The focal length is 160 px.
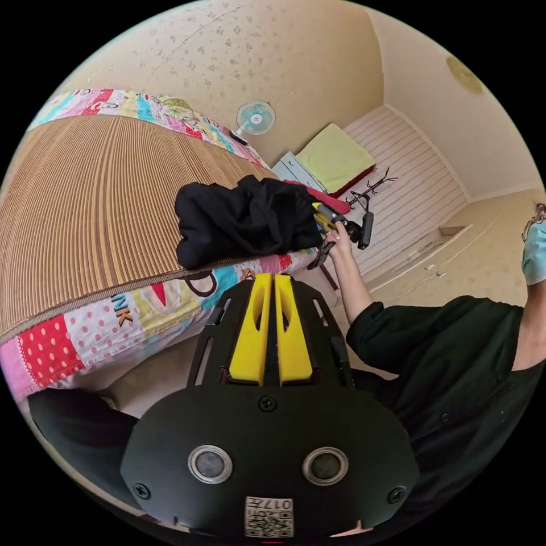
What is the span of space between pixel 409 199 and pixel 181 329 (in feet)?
8.89

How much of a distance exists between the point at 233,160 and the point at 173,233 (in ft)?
2.44

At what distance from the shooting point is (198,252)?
0.29 m

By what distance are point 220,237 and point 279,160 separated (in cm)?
224.4

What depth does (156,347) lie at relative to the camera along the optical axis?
239 millimetres

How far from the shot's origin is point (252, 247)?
423 millimetres

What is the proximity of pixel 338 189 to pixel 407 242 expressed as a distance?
1248 mm

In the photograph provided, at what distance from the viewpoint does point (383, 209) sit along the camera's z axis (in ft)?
5.97

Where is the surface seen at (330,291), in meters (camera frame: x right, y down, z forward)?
(0.873, 0.191, 2.459)

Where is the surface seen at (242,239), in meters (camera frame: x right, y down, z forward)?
(-0.082, -0.098, 0.381)

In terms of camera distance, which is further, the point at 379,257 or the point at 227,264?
the point at 379,257

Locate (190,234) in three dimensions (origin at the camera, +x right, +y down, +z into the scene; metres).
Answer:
(-0.178, -0.094, 0.296)

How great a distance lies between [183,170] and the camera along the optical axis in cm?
40.5

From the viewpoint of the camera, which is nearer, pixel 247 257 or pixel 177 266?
pixel 177 266

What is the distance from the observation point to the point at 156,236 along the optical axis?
0.26m

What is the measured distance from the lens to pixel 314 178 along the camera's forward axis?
72.13 inches

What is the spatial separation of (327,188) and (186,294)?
2.20 m

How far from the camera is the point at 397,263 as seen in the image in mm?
1924

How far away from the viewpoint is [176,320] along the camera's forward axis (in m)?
0.26

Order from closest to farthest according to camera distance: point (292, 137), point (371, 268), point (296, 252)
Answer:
point (296, 252), point (292, 137), point (371, 268)

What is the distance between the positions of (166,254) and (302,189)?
0.62m

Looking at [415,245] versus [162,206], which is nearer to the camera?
[162,206]

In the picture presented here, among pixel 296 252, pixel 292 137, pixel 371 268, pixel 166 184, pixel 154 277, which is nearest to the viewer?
pixel 154 277
